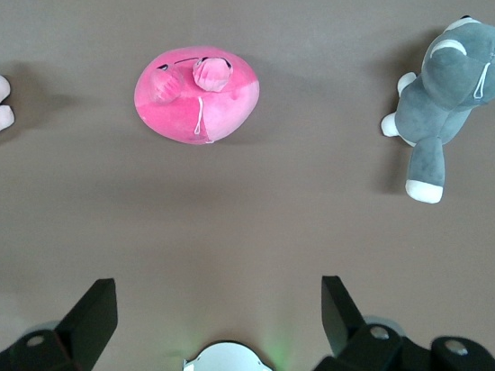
### Between the husky and the pink plush toy, which would max() with key set to pixel x return, the pink plush toy or the husky?
the husky

### To crop away whatever lies beyond the pink plush toy, on the side opposite the husky, which edge of the image would you trim, right or left?
left

